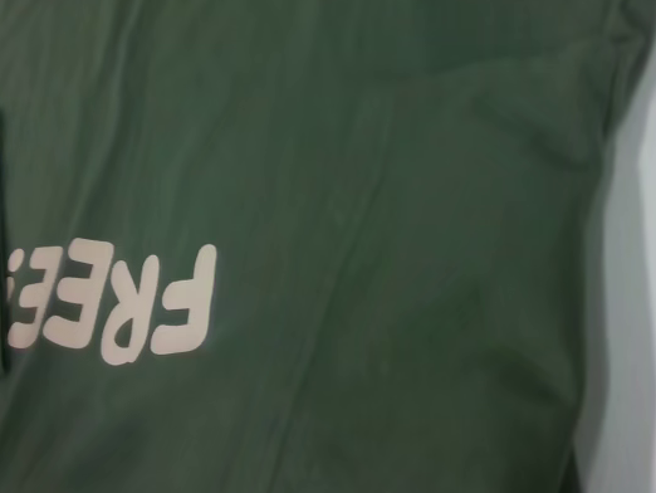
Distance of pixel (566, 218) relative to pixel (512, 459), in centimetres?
They're about 7.2 centimetres apart.
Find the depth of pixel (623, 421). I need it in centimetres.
I'd estimate 21.6 centimetres.
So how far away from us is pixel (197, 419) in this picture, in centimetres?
It's about 30.1 centimetres away.
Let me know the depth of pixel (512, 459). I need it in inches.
I'd estimate 8.6 inches.
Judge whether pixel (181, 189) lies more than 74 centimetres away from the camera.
No
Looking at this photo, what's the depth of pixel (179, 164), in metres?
It's about 0.355 metres away.
